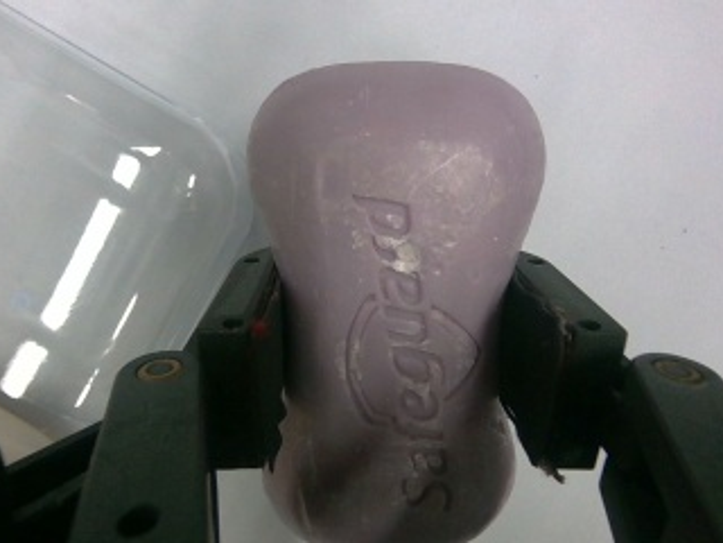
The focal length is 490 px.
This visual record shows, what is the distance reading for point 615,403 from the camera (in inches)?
2.85

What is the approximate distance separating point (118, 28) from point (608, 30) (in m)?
0.14

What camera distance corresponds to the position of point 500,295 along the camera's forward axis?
0.09 m

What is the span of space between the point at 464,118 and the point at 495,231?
1.8 centimetres

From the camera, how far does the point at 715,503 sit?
4.9 centimetres

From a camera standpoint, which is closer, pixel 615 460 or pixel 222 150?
pixel 615 460

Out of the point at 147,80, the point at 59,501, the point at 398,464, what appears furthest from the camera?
the point at 147,80

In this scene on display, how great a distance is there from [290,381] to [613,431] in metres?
0.05

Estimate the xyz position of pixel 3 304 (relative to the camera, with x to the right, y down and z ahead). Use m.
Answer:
(-0.104, 0.010, 0.137)

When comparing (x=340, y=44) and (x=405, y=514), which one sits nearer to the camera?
(x=405, y=514)

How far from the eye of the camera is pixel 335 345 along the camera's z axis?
79mm

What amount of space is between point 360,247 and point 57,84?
0.11 metres

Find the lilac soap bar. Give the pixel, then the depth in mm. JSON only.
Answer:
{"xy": [396, 295], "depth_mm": 76}

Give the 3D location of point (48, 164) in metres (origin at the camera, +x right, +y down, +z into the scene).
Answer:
(-0.088, -0.030, 0.134)

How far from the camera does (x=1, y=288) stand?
137 mm

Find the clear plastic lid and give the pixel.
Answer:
(10, 213)

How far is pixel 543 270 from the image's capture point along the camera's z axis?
3.55 inches

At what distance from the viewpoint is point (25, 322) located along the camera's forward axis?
0.14 meters

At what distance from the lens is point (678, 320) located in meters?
0.15
